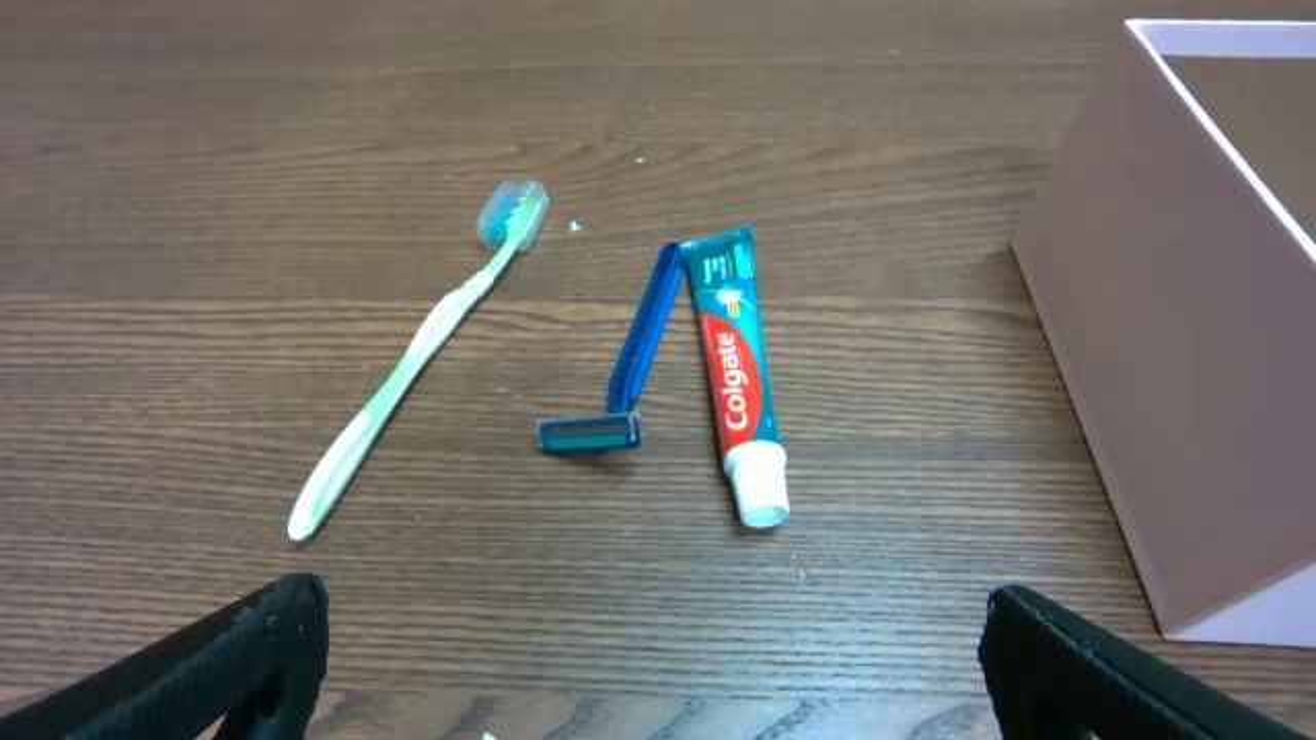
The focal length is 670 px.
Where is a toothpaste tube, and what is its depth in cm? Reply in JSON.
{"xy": [720, 255], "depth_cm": 29.3}
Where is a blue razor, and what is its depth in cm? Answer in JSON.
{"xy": [591, 434], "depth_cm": 24.0}
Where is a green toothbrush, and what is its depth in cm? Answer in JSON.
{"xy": [515, 212], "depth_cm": 31.4}
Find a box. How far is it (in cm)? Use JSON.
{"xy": [1166, 225], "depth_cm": 20.7}
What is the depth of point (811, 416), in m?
0.255
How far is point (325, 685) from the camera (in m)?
0.197
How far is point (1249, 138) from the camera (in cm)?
26.2
